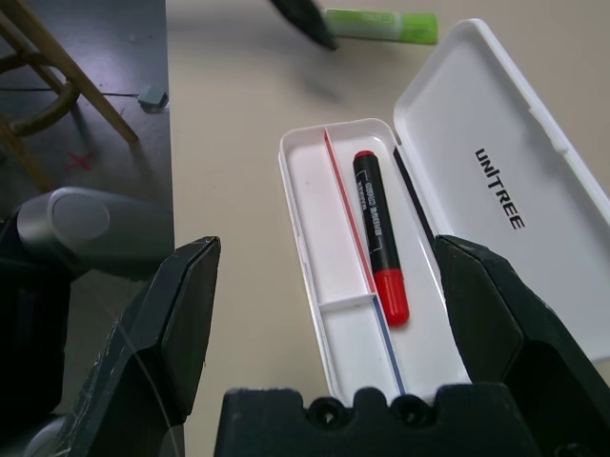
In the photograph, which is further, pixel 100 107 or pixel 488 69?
pixel 100 107

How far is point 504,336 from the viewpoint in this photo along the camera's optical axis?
81 millimetres

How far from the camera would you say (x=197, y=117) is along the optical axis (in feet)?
1.01

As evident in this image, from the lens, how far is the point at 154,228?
464 millimetres

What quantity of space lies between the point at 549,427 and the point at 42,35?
1173 mm

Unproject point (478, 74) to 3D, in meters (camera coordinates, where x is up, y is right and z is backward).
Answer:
(0.092, 0.108, -0.221)

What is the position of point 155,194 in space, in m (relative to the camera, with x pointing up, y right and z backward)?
(0.104, -0.441, -1.156)

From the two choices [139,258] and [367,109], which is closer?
[367,109]

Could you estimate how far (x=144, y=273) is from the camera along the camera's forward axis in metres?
0.47

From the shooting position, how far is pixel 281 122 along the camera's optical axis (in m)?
0.30

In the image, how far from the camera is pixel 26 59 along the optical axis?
3.889 ft

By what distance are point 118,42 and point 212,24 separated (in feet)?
4.48

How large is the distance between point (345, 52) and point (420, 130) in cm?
13.1

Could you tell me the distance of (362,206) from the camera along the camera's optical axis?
25.5 cm

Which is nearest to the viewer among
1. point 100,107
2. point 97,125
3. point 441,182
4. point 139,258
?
point 441,182

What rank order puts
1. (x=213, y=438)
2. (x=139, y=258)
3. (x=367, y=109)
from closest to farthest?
(x=213, y=438) < (x=367, y=109) < (x=139, y=258)

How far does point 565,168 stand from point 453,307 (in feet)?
0.39

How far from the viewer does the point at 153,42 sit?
1.46 meters

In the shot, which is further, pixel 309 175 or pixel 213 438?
pixel 309 175

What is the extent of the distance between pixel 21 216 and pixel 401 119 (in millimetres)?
381

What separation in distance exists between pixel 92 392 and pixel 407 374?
0.18 meters

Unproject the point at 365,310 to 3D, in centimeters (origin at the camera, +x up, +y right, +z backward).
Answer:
(-5.1, 4.1, -22.9)

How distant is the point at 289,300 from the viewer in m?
0.24
